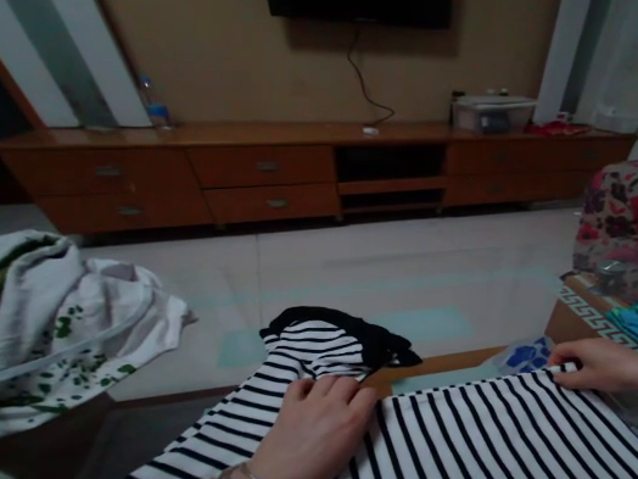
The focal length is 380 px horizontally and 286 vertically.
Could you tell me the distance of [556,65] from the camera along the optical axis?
184.8 cm

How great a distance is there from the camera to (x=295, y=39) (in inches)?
73.31

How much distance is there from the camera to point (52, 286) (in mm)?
485

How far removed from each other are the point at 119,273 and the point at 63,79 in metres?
1.56

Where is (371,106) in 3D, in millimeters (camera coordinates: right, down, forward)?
(268, -789, 1941)

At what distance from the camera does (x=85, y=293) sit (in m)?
0.49

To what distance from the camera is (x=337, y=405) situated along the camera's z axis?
0.974ft

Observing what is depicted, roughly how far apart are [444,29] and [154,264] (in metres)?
2.00

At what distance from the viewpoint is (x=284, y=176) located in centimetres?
171.3

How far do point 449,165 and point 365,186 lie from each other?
39.2cm

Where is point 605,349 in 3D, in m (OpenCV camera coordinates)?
(0.253, 0.127, 0.271)

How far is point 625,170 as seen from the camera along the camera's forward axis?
895 millimetres

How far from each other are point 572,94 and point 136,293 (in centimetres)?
242.0

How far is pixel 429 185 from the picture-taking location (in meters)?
1.76

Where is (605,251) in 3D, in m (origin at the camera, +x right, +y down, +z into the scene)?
(0.837, 0.028, 0.962)

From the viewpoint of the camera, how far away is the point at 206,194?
1.75m
